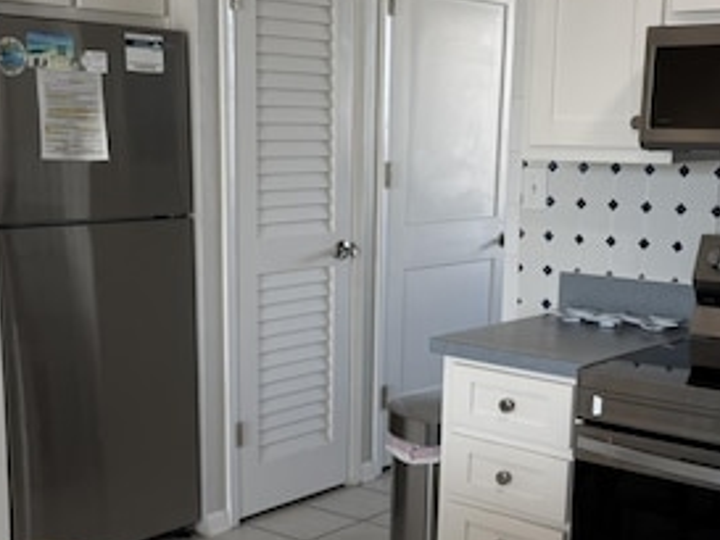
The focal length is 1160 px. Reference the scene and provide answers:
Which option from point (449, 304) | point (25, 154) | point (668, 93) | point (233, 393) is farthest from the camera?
point (449, 304)

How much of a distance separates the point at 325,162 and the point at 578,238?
4.04ft

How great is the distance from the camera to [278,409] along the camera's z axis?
165 inches

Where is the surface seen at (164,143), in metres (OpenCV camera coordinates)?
(-0.61, -0.39, 3.69)

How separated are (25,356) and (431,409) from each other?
3.95 ft

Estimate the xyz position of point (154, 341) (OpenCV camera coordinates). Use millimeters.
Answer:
(-660, 232, 3718)

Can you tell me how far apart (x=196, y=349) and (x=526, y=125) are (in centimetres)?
138

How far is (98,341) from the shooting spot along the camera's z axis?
357cm

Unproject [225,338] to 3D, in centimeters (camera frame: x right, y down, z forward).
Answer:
(-46, 24, 394)

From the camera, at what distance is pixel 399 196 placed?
180 inches

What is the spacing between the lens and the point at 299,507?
4299mm

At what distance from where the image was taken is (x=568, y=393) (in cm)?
268

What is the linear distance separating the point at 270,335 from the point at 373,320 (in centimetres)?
56

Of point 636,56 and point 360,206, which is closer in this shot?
point 636,56

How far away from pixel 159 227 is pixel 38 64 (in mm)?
630

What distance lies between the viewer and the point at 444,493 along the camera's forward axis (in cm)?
298

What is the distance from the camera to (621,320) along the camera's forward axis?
3.19 metres

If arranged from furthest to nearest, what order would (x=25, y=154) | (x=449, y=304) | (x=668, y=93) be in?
(x=449, y=304), (x=25, y=154), (x=668, y=93)

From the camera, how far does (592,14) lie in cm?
300

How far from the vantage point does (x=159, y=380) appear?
375 cm

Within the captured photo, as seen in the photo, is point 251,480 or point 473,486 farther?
point 251,480

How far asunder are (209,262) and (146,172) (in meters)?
0.39

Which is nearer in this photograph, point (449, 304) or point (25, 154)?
point (25, 154)
